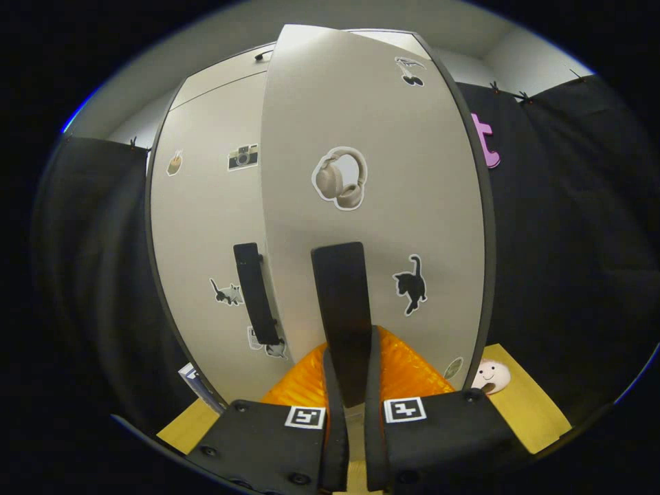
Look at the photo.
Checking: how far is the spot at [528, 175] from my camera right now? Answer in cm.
The depth is 23.3 cm.

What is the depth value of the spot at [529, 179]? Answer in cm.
Roughly 23.4 cm from the viewpoint.

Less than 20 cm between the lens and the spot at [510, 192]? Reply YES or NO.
NO

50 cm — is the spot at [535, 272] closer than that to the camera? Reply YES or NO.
YES

